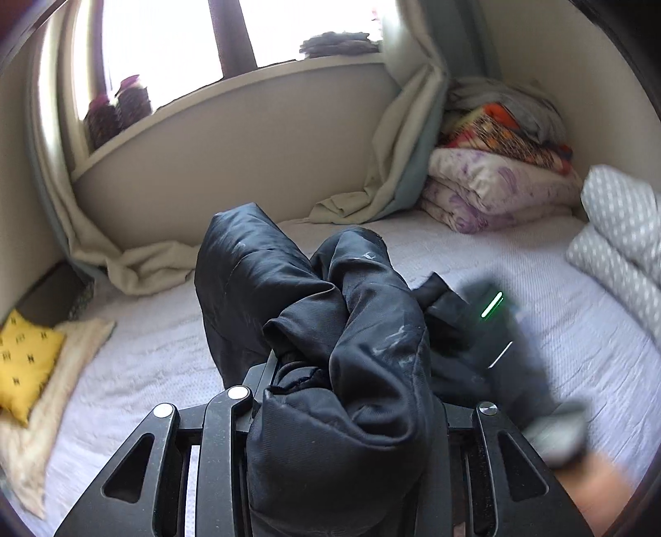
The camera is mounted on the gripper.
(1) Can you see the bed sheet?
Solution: Yep.
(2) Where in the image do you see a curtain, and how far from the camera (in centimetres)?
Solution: (397, 165), 65 cm
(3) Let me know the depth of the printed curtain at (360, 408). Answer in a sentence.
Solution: I can't find the printed curtain in this picture.
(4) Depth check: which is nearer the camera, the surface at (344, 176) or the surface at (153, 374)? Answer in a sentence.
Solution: The surface at (153, 374) sits closer.
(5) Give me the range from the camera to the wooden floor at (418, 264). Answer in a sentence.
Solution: I can't spot any wooden floor.
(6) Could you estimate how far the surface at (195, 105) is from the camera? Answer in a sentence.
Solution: I'd say 61 cm.
